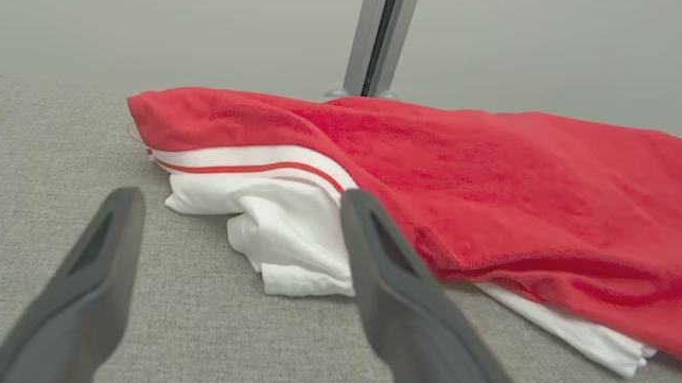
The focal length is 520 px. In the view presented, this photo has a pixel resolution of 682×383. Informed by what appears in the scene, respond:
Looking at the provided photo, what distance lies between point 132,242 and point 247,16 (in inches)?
24.37

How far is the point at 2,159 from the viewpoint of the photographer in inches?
10.53

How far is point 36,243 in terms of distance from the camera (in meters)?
0.22

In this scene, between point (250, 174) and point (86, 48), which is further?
point (86, 48)

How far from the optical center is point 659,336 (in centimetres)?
23.8

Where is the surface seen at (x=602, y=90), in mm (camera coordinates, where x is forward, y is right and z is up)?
(821, 383, 151)

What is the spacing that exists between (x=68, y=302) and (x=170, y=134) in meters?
0.19

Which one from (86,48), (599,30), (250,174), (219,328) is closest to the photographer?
(219,328)

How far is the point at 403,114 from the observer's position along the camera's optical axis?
27.8 centimetres

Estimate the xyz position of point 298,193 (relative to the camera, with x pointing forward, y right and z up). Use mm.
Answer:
(225, -19, -1)

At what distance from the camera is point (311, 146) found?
238 millimetres

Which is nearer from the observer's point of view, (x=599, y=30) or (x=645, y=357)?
(x=645, y=357)

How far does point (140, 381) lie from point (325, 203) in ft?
0.33

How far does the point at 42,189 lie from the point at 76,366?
22.2 cm

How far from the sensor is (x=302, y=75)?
2.354 ft

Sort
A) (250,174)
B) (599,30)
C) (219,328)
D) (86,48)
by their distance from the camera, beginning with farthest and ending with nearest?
(599,30) → (86,48) → (250,174) → (219,328)

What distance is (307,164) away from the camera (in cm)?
23.1

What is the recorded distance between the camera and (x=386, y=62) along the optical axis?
747mm

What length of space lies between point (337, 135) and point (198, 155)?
0.237 ft

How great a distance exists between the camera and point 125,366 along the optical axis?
0.18m

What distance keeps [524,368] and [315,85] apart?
0.56 meters

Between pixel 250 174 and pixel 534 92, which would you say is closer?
pixel 250 174

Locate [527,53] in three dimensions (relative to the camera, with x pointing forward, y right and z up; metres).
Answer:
(0.768, 0.260, 0.196)
